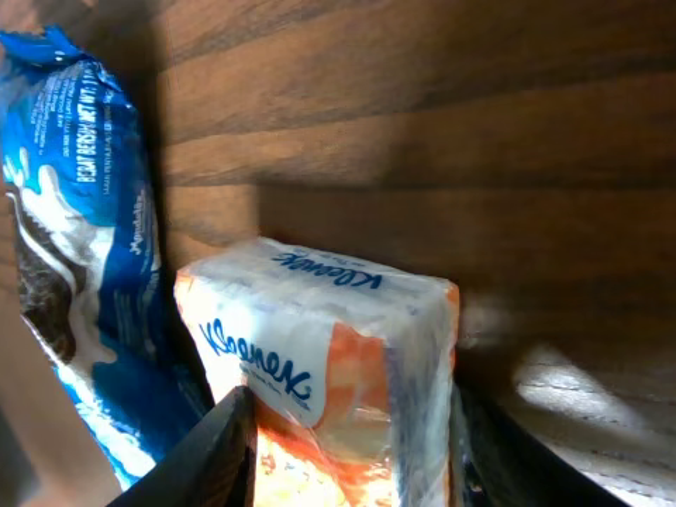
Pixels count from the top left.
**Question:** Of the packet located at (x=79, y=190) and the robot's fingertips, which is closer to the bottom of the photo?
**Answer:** The robot's fingertips.

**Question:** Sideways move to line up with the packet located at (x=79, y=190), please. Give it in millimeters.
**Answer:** 60 millimetres left.

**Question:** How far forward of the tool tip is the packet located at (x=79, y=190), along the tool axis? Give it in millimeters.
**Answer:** 28 millimetres.

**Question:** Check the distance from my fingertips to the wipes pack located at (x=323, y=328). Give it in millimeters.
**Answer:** 31 millimetres.

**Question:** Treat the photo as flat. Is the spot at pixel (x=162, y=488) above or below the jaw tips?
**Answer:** Below.

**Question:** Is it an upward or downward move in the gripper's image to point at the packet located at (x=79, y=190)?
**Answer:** Up.

